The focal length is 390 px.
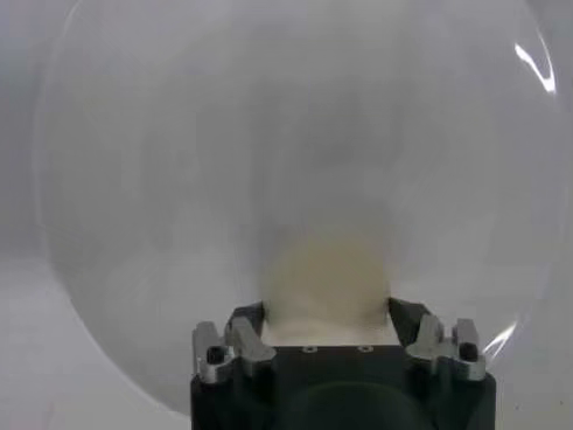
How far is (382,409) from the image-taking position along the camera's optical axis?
12.4cm

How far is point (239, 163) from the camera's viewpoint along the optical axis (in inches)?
8.77

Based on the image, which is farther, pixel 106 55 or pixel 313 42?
pixel 313 42

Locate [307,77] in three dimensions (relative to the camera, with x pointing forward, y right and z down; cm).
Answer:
(22.4, 1.3, -8.0)

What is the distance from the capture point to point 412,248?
0.247m

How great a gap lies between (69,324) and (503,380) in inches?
11.56

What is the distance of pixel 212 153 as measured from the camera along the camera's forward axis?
0.719 feet

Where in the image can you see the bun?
(326, 275)

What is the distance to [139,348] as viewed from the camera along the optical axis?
0.718ft

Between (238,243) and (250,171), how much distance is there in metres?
0.043

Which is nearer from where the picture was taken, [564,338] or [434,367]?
[434,367]

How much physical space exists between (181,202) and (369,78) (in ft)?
0.434

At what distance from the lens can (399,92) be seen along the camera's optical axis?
0.234 meters

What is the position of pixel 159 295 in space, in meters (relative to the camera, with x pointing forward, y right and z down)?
(0.219, -0.071, 0.045)

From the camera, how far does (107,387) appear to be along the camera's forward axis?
22.4cm

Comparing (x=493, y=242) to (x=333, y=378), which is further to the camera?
(x=493, y=242)

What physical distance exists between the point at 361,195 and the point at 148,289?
0.135 m

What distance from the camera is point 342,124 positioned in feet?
0.760
